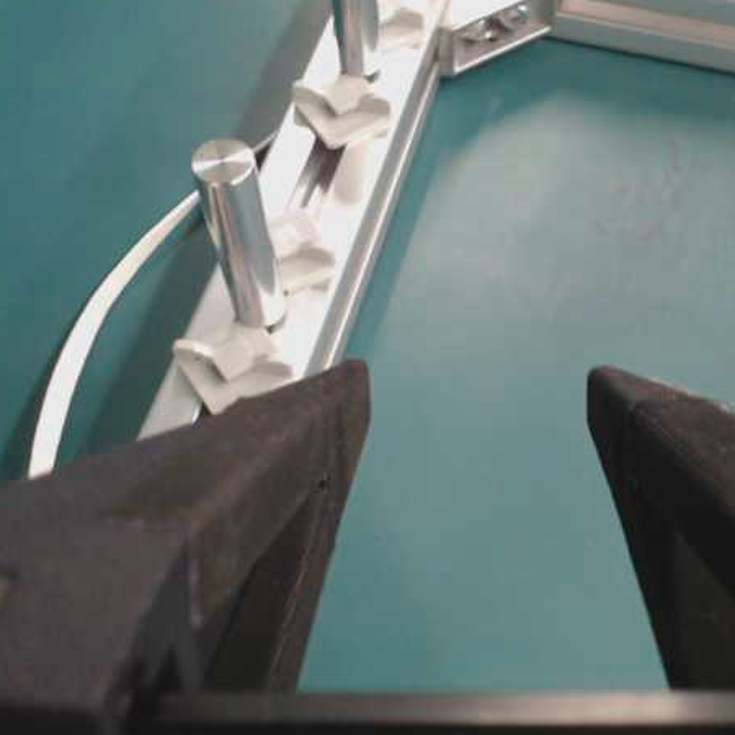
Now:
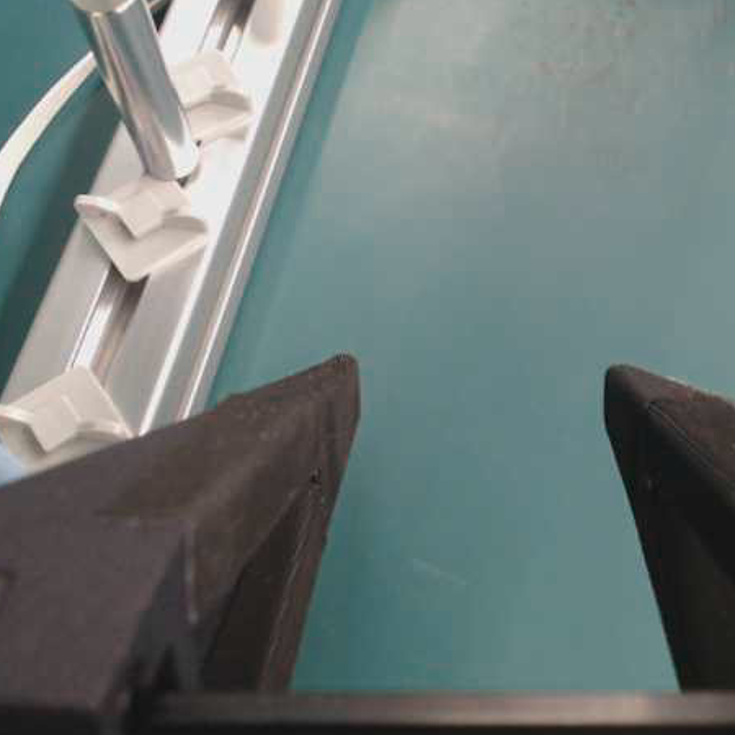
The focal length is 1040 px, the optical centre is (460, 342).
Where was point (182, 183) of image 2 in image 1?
[269, 330]
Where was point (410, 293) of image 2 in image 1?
[472, 436]
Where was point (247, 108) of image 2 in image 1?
[330, 262]
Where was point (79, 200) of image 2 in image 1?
[176, 343]
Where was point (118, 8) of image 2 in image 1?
[235, 180]
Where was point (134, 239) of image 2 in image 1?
[225, 381]
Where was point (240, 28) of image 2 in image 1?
[324, 188]
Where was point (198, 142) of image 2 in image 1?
[286, 293]
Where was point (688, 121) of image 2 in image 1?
[733, 280]
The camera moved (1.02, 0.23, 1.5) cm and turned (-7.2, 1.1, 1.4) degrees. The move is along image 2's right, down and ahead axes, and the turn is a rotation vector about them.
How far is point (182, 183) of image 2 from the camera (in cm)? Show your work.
Same point in image 1: (269, 330)
Lens distortion: small
With the camera's turn undone = (269, 330) rotated by (7.2, -1.1, -1.4) degrees = (245, 203)
Disparity in x = 245 - 182 = 63 px
Pixels from centre = 245 - 460 = -215 px
Depth = (focal length × move right - pixels from centre × move ahead) / disparity = (1040 × 1.02 - (-215) × 1.5) / 63 = (1060.8 - (-322.5)) / 63 = 1383.3 / 63 = 22.0 cm
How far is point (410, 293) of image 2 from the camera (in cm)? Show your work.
Same point in image 1: (472, 436)
Lens distortion: small
With the camera's turn undone = (472, 436) rotated by (7.2, -1.1, -1.4) degrees = (453, 305)
Disparity in x = 453 - 410 = 43 px
Pixels from centre = 453 - 460 = -7 px
Depth = (focal length × move right - pixels from centre × move ahead) / disparity = (1040 × 1.02 - (-7) × 1.5) / 43 = (1060.8 - (-10.5)) / 43 = 1071.3 / 43 = 24.9 cm
